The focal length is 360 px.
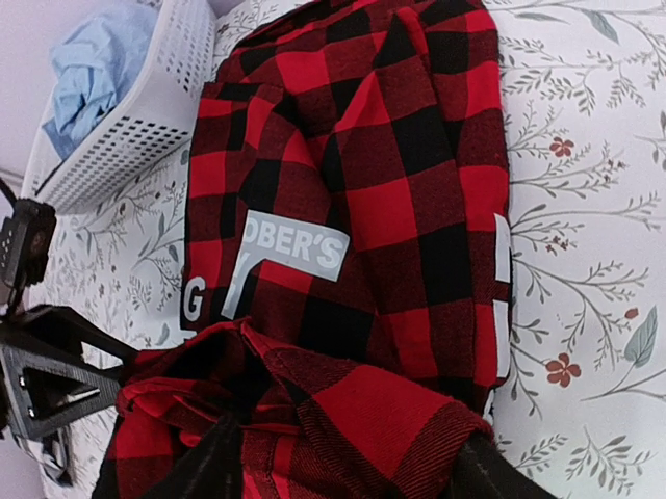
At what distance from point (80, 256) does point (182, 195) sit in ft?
0.822

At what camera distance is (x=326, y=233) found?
7.55 inches

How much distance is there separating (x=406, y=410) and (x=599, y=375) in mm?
131

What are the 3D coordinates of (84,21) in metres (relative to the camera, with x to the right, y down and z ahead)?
(-0.323, -0.292, 0.312)

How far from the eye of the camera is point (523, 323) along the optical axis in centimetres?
16.8

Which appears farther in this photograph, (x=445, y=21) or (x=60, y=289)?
(x=60, y=289)

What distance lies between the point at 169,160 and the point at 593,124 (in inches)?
15.05

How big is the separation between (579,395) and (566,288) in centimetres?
5.9

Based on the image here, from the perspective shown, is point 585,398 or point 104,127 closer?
point 585,398

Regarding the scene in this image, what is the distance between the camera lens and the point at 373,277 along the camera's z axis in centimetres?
20.1

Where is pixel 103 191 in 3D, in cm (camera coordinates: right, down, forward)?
(-28.3, -6.8, 36.8)

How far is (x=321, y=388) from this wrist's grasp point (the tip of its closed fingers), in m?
0.018

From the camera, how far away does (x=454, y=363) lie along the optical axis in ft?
0.528

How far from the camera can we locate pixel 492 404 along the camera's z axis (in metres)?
0.166

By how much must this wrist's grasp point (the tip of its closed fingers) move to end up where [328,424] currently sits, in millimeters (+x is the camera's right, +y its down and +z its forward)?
(-3, 0, 3)

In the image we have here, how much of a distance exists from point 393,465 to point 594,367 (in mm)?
138

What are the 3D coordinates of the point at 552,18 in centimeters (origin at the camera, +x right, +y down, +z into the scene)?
(15.7, -16.6, 18.6)

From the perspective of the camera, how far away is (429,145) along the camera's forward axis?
19.8 centimetres

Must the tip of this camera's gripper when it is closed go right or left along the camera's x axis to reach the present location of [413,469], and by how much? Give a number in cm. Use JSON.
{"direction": "right", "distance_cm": 1.8}

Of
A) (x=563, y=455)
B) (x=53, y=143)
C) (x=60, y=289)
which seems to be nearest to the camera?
(x=563, y=455)

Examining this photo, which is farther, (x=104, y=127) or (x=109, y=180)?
(x=109, y=180)

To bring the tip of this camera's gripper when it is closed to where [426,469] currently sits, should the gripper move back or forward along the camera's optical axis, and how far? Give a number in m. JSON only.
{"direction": "back", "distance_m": 0.019}

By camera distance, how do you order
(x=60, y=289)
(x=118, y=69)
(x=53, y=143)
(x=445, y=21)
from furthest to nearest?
(x=60, y=289), (x=53, y=143), (x=118, y=69), (x=445, y=21)

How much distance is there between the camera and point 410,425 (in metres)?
0.086

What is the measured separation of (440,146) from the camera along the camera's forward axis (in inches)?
7.62

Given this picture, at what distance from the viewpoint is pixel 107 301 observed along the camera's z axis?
359 millimetres

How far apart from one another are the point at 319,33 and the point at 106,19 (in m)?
0.284
